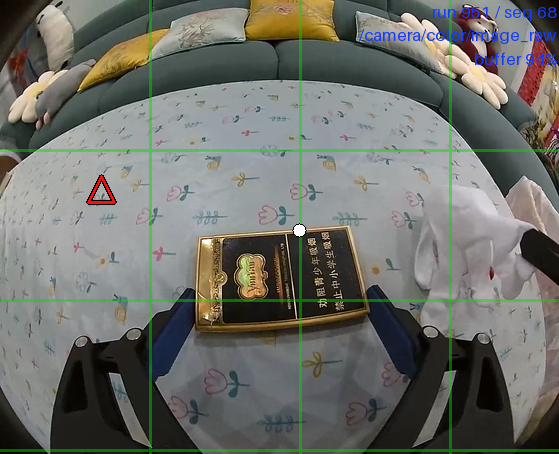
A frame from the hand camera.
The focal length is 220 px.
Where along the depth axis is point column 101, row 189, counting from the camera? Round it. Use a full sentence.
The estimated depth of point column 101, row 189 from the camera is 16 centimetres.
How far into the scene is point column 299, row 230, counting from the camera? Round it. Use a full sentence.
Along the camera's viewing axis, point column 299, row 230 is 13 centimetres out.
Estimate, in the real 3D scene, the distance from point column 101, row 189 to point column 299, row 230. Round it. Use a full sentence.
A string stretched from point column 101, row 189 to point column 299, row 230 would measure 19 centimetres.
